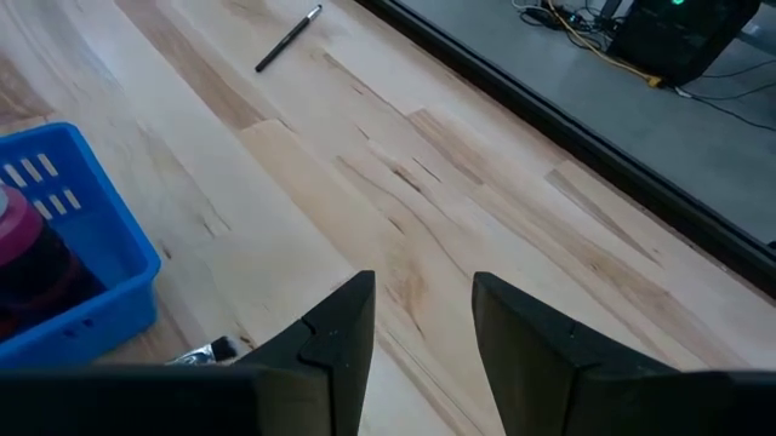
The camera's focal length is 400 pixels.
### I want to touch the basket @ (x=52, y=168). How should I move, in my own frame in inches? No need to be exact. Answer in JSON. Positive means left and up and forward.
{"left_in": 8, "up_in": 0, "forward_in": 4}

